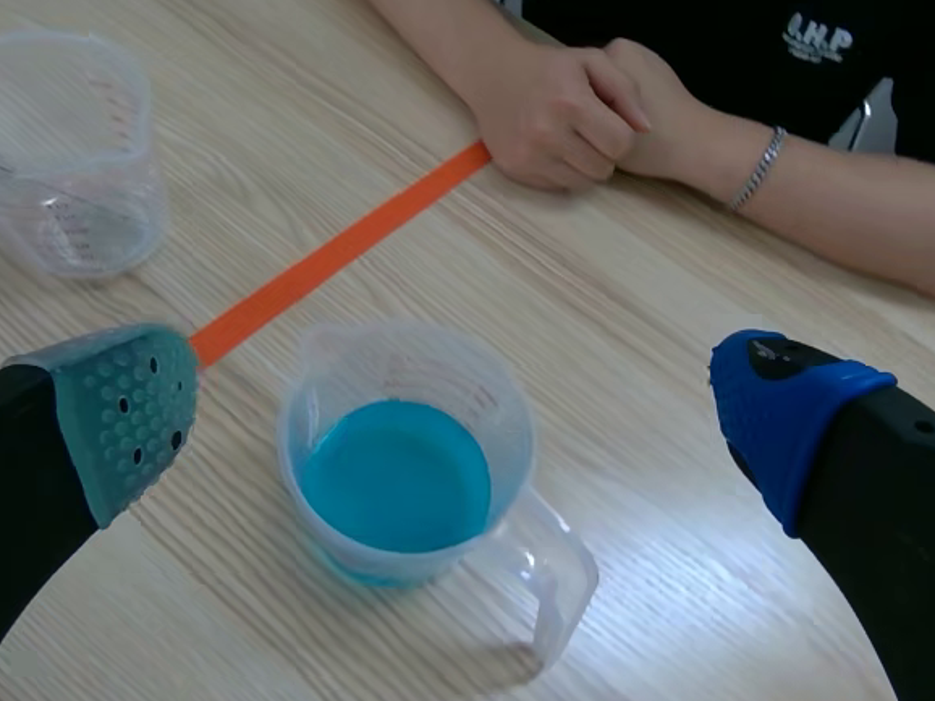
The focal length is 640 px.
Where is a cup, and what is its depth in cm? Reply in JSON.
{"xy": [73, 182], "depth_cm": 26.3}
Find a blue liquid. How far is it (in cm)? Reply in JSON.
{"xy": [397, 476], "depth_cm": 28.4}
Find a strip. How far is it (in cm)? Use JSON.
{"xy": [214, 340], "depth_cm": 32.2}
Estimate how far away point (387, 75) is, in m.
0.468
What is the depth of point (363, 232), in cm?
38.3
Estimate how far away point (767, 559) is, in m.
0.326
